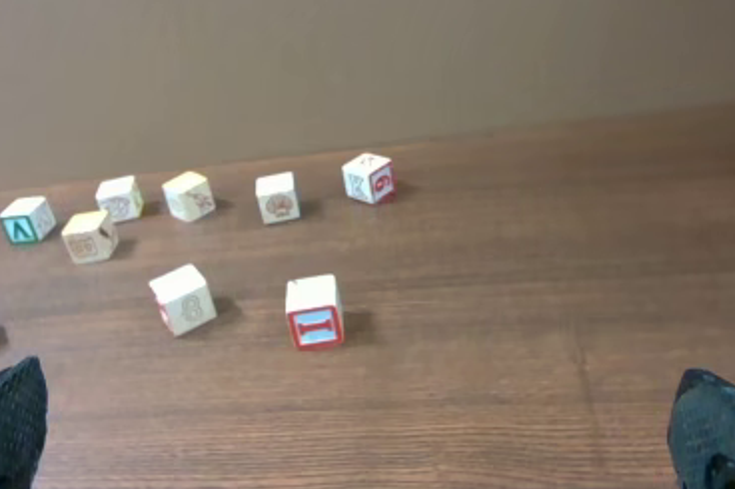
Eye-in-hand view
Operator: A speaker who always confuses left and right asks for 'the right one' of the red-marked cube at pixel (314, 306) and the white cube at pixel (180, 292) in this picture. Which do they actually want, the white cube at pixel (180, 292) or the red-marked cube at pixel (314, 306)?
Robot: the white cube
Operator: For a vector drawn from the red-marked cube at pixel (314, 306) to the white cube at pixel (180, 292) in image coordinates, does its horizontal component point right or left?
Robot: left
